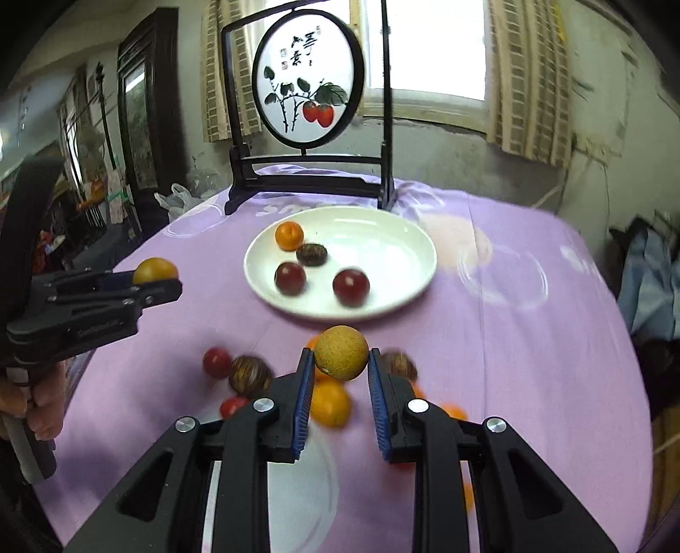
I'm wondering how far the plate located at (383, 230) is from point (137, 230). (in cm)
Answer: 195.0 cm.
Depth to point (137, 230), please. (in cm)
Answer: 148.0 cm.
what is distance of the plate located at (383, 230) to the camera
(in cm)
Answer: 40.9 cm.
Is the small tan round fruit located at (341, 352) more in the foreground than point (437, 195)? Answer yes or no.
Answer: Yes.
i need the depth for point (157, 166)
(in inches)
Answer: 45.0 in.
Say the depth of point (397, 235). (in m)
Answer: 0.395 m.
